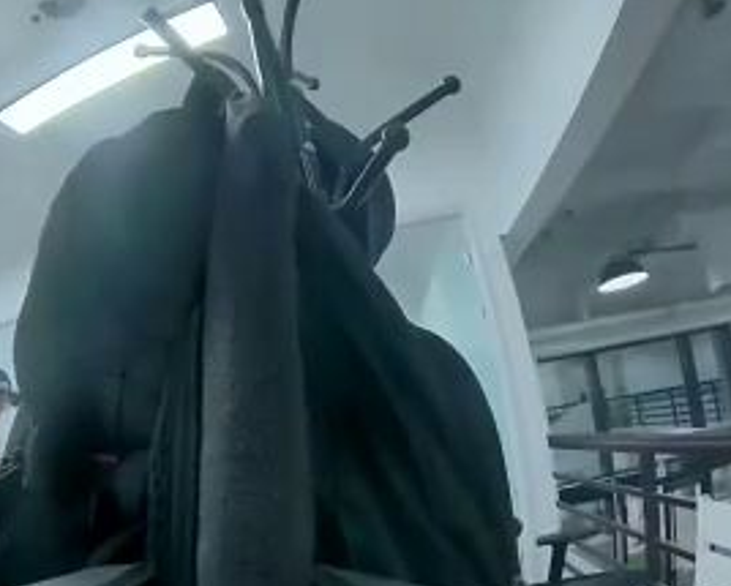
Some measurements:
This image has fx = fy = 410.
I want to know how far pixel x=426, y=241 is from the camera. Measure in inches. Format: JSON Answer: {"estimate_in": 108.2}
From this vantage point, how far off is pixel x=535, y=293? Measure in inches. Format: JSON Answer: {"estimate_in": 201.4}
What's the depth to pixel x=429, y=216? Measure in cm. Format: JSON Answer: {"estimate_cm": 260.0}
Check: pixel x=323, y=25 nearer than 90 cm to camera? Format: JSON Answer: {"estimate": false}
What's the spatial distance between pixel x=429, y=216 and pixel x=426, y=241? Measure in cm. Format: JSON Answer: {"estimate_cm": 19.6}
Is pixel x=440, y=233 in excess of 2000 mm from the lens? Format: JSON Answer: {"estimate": true}
